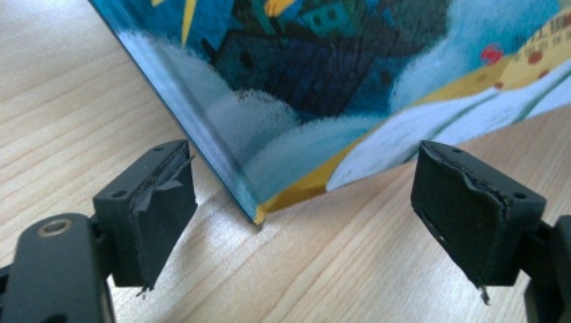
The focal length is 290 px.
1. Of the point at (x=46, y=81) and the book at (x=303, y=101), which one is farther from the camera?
Probably the point at (x=46, y=81).
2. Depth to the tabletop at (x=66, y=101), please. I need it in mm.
The tabletop at (x=66, y=101) sits about 131 millimeters away.
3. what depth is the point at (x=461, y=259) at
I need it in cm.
The point at (x=461, y=259) sits about 7.9 centimeters away.
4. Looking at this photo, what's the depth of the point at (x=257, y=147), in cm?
Its depth is about 10.3 centimeters.
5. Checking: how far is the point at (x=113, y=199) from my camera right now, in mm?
The depth is 62 millimeters.
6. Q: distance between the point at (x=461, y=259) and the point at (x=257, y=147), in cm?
Straight line: 7.0 centimeters.
